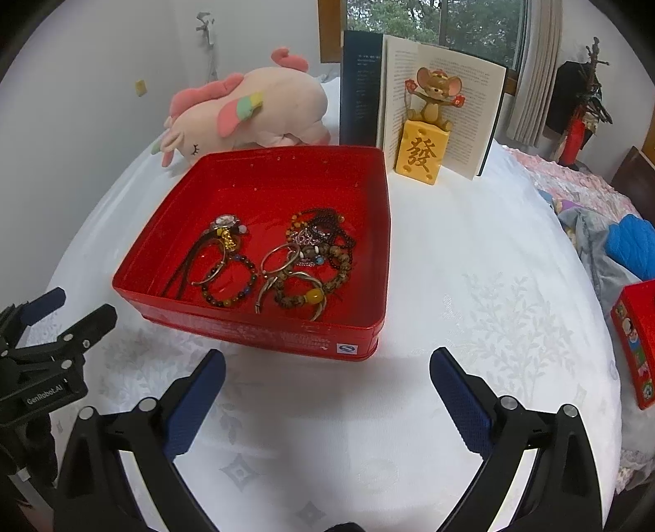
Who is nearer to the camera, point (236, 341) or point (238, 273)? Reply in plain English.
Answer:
Out of point (236, 341) and point (238, 273), closest to the camera is point (236, 341).
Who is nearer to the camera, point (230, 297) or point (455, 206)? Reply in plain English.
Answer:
Out of point (230, 297) and point (455, 206), closest to the camera is point (230, 297).
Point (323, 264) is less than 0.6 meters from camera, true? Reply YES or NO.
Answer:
YES
